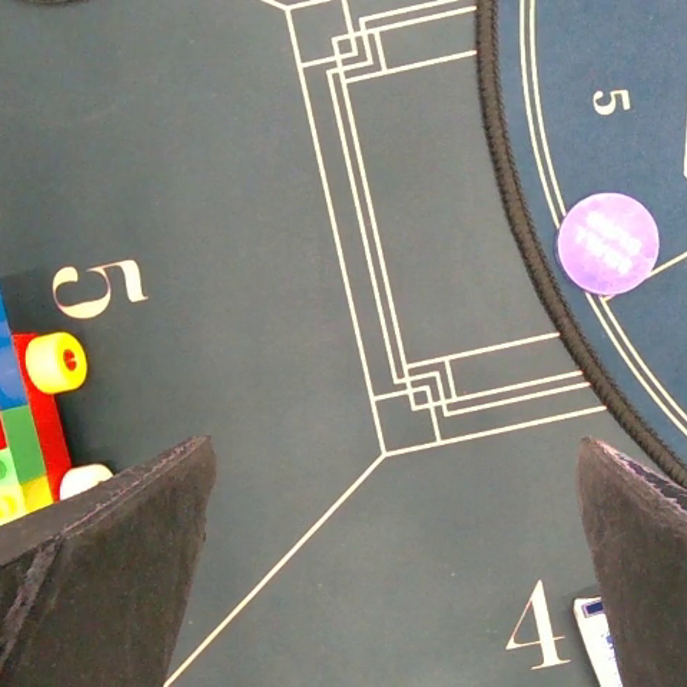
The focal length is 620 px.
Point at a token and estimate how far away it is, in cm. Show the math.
Location: (608, 229)
Opposite edges: (557, 244), (659, 244)
Size in pixels = 659 - 557 = 102 px
Physical size ~ 4.8 cm
Distance from the camera = focal length * physical size / size in pixels = 620 * 4.8 / 102 = 29.2 cm
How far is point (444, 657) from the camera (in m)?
0.31
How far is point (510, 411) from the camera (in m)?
0.30
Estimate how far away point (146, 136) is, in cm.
29.4
